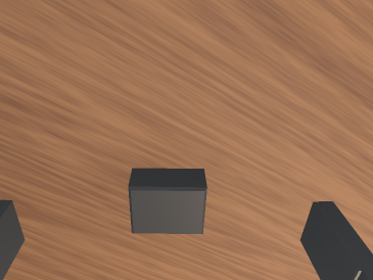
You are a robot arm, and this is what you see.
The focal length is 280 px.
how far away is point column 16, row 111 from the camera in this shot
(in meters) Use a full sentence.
Measured from the camera, point column 16, row 111 is 0.088 meters away.
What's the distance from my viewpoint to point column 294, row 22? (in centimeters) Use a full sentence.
The distance between the lens and point column 294, row 22 is 7.8 centimeters.
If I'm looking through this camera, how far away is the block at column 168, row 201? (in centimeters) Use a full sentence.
Looking through the camera, the block at column 168, row 201 is about 9.4 centimeters away.
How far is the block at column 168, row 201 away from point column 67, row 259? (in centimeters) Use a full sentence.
A straight line from the block at column 168, row 201 to point column 67, row 259 would be 6.6 centimeters long.
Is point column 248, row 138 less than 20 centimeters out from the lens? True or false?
True.
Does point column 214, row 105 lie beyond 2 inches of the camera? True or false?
True.
